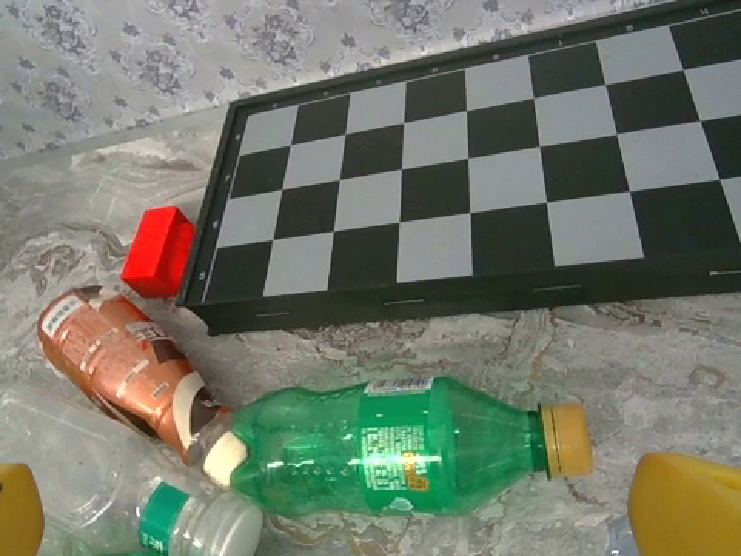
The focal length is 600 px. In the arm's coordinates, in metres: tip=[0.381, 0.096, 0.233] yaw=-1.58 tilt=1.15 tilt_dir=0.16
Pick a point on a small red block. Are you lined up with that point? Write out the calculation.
Small red block: pixel (157, 261)
Where the gripper would land if lowered vertically: below the picture
Offset right in the picture: about -0.190 m
Offset up in the picture: about 0.228 m
Picture right, in the arm's axes = (cos(yaw), sin(yaw)) = (cos(-1.58), sin(-1.58)) = (-0.009, -1.000)
Picture up, in the arm's axes = (-sin(yaw), cos(yaw)) = (1.000, -0.009)
Move = offset right * picture right + offset up * picture up = -0.190 * (-0.009, -1.000) + 0.228 * (1.000, -0.009) = (0.230, 0.188) m
Goal = tip + move = (0.381, 0.096) + (0.230, 0.188) = (0.611, 0.284) m
Length of the move = sqrt(0.230^2 + 0.188^2) = 0.297 m
Lined up (within 0.02 m)? 0.297 >= 0.02, so no
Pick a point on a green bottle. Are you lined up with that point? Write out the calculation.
Green bottle: pixel (407, 445)
Where the gripper would land if lowered vertically: below the picture
Offset right in the picture: about -0.023 m
Offset up in the picture: about 0.065 m
Picture right, in the arm's axes = (cos(yaw), sin(yaw)) = (cos(-1.58), sin(-1.58)) = (-0.009, -1.000)
Picture up, in the arm's axes = (-sin(yaw), cos(yaw)) = (1.000, -0.009)
Move = offset right * picture right + offset up * picture up = -0.023 * (-0.009, -1.000) + 0.065 * (1.000, -0.009) = (0.065, 0.022) m
Goal = tip + move = (0.381, 0.096) + (0.065, 0.022) = (0.446, 0.118) m
Length of the move = sqrt(0.065^2 + 0.022^2) = 0.069 m
Lined up (within 0.02 m)? 0.069 >= 0.02, so no
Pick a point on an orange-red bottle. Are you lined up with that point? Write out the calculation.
Orange-red bottle: pixel (99, 338)
Where the gripper would land if lowered vertically: below the picture
Offset right in the picture: about -0.197 m
Offset up in the picture: about 0.153 m
Picture right, in the arm's axes = (cos(yaw), sin(yaw)) = (cos(-1.58), sin(-1.58)) = (-0.009, -1.000)
Picture up, in the arm's axes = (-sin(yaw), cos(yaw)) = (1.000, -0.009)
Move = offset right * picture right + offset up * picture up = -0.197 * (-0.009, -1.000) + 0.153 * (1.000, -0.009) = (0.155, 0.196) m
Goal = tip + move = (0.381, 0.096) + (0.155, 0.196) = (0.536, 0.292) m
Length of the move = sqrt(0.155^2 + 0.196^2) = 0.250 m
Lined up (within 0.02 m)? 0.250 >= 0.02, so no
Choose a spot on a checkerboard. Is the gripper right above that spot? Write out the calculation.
Checkerboard: pixel (637, 140)
Where the gripper would land if lowered vertically: below the picture
Offset right in the picture: about 0.112 m
Offset up in the picture: about 0.215 m
Picture right, in the arm's axes = (cos(yaw), sin(yaw)) = (cos(-1.58), sin(-1.58)) = (-0.009, -1.000)
Picture up, in the arm's axes = (-sin(yaw), cos(yaw)) = (1.000, -0.009)
Move = offset right * picture right + offset up * picture up = 0.112 * (-0.009, -1.000) + 0.215 * (1.000, -0.009) = (0.214, -0.114) m
Goal = tip + move = (0.381, 0.096) + (0.214, -0.114) = (0.595, -0.018) m
Length of the move = sqrt(0.214^2 + (-0.114)^2) = 0.242 m
Lined up (within 0.02 m)? 0.242 >= 0.02, so no
